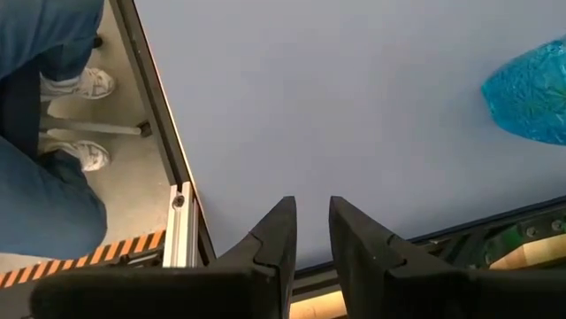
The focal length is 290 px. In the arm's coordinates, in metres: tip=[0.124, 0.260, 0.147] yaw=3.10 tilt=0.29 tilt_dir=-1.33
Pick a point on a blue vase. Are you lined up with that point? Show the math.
Blue vase: at (531, 89)
Spot straight below the gripper: (312, 168)
Error right in the image ≈ 0.149 m
Error up in the image ≈ 0.061 m
Image right, in the arm's axes = (cos(yaw), sin(yaw)) = (cos(3.10), sin(3.10)) = (-0.999, 0.042)
Image up, in the arm's axes = (-sin(yaw), cos(yaw)) = (-0.042, -0.999)
Move = error right × image right + error up × image up = 0.149 × (-0.999, 0.042) + 0.061 × (-0.042, -0.999) = (-0.151, -0.055) m
New position = tip + move = (0.124, 0.260) + (-0.151, -0.055) = (-0.027, 0.205) m
Length of the move = √((-0.151)² + (-0.055)²) = 0.161 m
Lined up (within 0.02 m)? 0.161 ≥ 0.02, so no
